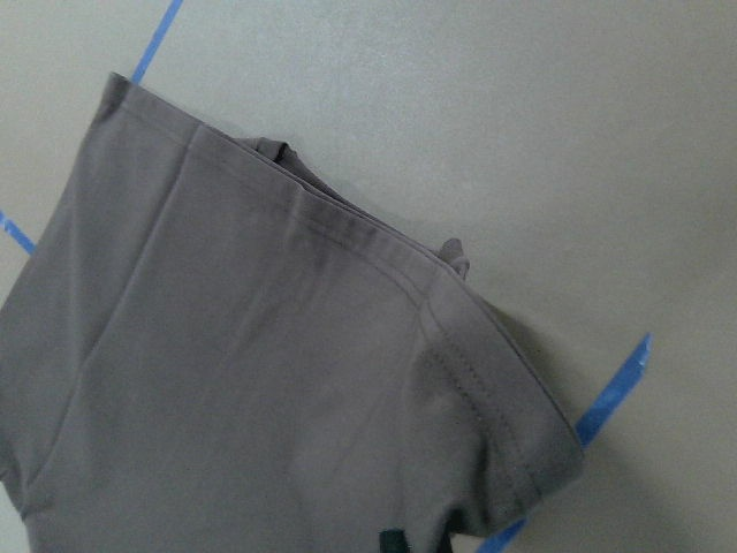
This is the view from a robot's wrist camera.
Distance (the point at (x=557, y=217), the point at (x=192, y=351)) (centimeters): 23.9
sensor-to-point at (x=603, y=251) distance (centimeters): 26.5
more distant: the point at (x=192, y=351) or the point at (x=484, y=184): point at (x=192, y=351)
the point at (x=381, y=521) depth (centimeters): 27.9
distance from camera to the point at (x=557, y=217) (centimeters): 27.6
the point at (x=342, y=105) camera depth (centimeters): 33.4
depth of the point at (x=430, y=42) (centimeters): 31.4
